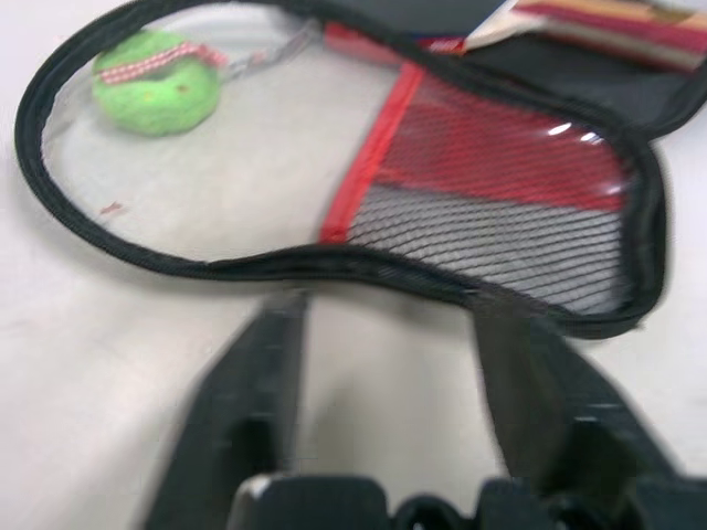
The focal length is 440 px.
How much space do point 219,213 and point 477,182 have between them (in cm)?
10.7

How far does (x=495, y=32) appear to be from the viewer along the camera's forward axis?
0.755ft

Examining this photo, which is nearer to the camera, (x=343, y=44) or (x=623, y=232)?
(x=623, y=232)

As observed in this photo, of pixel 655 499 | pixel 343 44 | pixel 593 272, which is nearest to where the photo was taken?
pixel 655 499

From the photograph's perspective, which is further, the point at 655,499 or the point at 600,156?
the point at 600,156

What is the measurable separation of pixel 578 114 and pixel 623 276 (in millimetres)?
84

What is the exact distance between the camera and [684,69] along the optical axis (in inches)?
8.45

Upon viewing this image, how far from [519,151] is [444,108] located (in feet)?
0.135

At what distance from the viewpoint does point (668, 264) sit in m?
0.153

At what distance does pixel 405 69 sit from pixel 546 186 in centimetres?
9.4

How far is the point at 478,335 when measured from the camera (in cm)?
10.4

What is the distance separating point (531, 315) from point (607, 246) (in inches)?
3.91

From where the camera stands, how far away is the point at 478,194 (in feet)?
0.579

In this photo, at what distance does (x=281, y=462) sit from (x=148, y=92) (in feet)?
0.561

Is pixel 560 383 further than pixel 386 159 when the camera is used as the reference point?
No

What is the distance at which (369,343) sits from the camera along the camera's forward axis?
0.141m

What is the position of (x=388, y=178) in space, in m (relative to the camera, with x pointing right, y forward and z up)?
(0.014, 0.180, 0.037)

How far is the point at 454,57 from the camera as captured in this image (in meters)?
0.220

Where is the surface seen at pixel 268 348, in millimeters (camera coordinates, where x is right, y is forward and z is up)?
(-15, 76, -14)

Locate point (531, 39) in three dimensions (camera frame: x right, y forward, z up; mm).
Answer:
(98, 237, 126)

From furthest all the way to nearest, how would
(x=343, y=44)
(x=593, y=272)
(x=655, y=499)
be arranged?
(x=343, y=44), (x=593, y=272), (x=655, y=499)

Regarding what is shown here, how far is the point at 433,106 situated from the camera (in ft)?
0.672

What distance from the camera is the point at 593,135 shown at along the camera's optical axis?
7.60 inches
